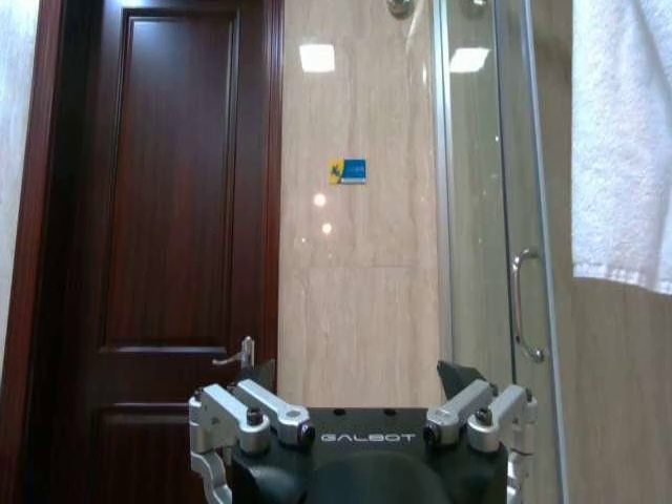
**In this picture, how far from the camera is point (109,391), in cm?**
The camera sees point (109,391) at a depth of 110.3 cm.

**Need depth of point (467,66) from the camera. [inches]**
The distance between the lens and point (467,66) is 40.4 in.

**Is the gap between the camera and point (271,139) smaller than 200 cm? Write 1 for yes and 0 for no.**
1

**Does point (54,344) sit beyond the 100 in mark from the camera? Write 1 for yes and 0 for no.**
0

